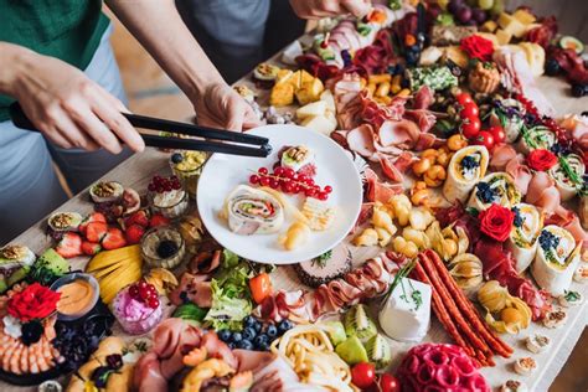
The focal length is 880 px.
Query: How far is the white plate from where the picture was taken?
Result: 103.0 cm
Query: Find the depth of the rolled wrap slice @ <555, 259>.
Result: 100.3 cm
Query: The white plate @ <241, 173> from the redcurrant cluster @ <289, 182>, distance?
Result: 6.2 cm
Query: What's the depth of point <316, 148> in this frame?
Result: 104.8 cm
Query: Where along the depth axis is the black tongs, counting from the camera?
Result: 93.7 cm
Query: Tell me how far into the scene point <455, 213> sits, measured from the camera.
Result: 105.3 cm
